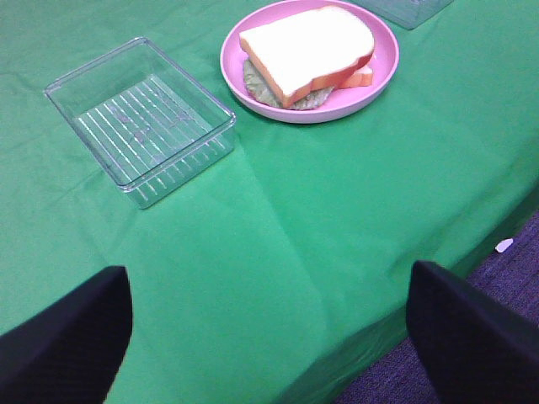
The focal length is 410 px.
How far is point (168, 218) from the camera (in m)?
0.409
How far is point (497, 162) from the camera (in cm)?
42.2
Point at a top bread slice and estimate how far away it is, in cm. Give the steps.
Pixel: (304, 52)
Edge pixels: (259, 71), (366, 26)
Span in the image = sqrt((366 - 259)**2 + (71 - 26)**2) = 116 px
True span ~ 13.7 cm
Distance from the camera = focal length * true span / span in the image = 410 * 13.7 / 116 = 48.4 cm
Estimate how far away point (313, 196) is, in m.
0.412
